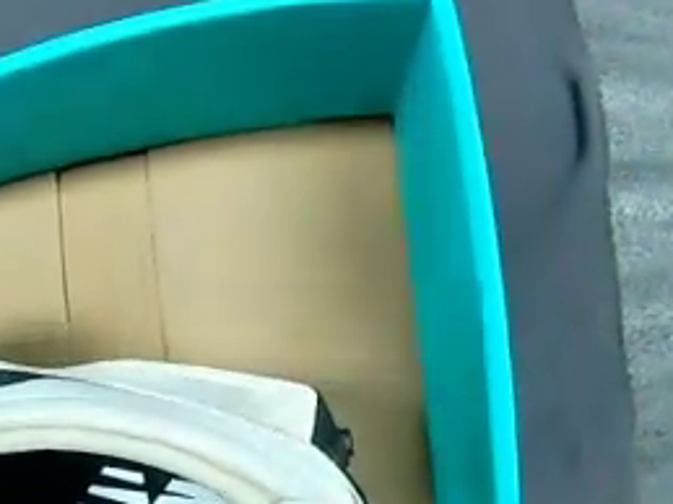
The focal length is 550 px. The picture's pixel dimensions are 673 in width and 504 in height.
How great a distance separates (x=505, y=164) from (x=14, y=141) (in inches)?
11.02

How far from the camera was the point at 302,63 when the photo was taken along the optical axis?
23.6cm

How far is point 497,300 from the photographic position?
17.6 centimetres

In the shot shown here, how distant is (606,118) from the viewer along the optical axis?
1.060ft

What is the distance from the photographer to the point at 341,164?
315 mm

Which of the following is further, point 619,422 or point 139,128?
point 619,422

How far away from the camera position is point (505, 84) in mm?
325

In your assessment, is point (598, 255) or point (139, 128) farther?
point (598, 255)

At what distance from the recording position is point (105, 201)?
0.31 metres

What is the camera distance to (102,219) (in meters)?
0.31

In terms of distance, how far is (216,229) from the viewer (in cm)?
31.1

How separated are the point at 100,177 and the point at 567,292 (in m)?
0.29

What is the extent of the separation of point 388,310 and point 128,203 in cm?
16.6

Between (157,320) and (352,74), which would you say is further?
(157,320)

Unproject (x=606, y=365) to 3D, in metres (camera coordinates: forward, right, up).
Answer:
(0.309, 0.169, -0.066)

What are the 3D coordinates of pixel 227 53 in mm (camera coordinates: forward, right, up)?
(214, -45, 83)

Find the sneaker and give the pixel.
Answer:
(24, 481)

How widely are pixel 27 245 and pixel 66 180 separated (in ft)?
0.16
